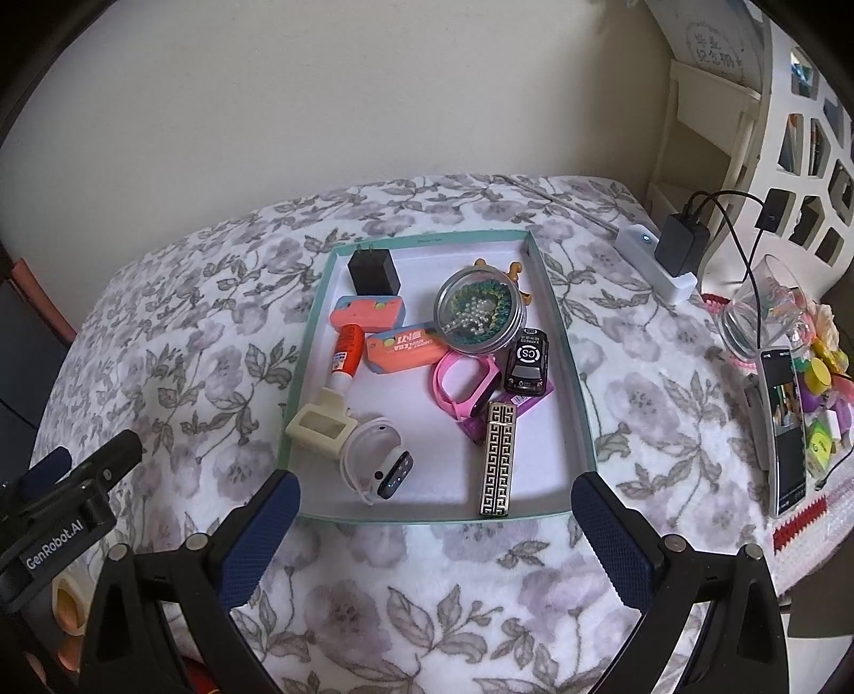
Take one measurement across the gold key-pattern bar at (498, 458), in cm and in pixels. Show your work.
Actual size: about 7.9 cm
Edges: (494, 516), (502, 402)
Apparent size = sqrt((502 - 494)^2 + (516 - 402)^2) = 114 px
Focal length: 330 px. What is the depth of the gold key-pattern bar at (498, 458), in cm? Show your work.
Distance = focal length * actual size / apparent size = 330 * 7.9 / 114 = 22.9 cm
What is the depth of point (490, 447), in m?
0.220
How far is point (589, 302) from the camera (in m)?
0.313
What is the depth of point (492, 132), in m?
0.430
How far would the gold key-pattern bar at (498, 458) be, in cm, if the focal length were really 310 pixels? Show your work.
Distance = focal length * actual size / apparent size = 310 * 7.9 / 114 = 21.5 cm
